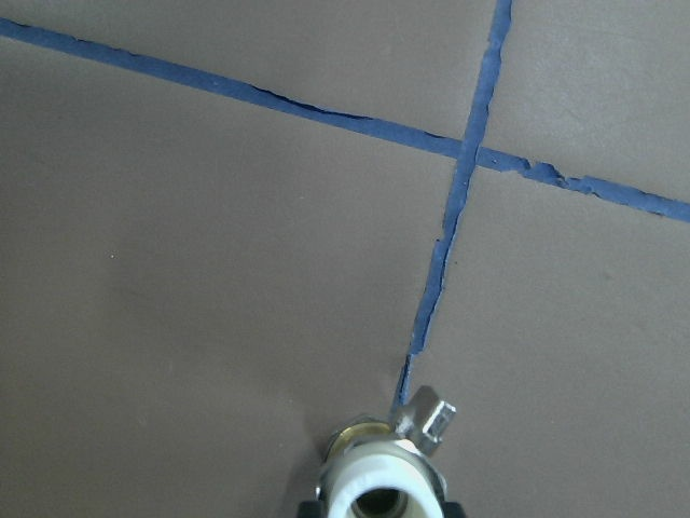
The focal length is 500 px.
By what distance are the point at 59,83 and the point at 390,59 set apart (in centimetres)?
17.5

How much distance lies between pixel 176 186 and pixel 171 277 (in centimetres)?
4.7

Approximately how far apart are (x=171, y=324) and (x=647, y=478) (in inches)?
9.38

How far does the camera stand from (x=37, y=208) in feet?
0.832

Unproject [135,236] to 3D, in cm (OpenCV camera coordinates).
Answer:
(-10.5, -1.3, 25.2)

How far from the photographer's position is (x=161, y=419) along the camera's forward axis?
239 mm

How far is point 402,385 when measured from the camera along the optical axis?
0.241 metres

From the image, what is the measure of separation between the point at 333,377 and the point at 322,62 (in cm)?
16.2

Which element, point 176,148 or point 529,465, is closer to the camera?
point 529,465

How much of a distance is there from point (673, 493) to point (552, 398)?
7.0cm

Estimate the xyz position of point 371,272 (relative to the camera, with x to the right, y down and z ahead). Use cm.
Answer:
(1.3, 0.5, 24.9)

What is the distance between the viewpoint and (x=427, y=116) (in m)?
0.260

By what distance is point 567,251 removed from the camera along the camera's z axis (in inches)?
9.84

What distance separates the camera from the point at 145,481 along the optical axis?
23.5cm

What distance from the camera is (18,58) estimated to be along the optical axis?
10.44 inches

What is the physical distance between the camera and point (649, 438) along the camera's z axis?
23.7 centimetres

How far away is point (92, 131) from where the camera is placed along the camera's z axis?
0.259 m

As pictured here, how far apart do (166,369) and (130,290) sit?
0.141 ft

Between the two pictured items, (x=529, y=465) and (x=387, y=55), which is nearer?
(x=529, y=465)

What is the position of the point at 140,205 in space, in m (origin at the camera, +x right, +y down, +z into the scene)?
(-0.104, -0.028, 0.254)

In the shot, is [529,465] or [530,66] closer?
[529,465]
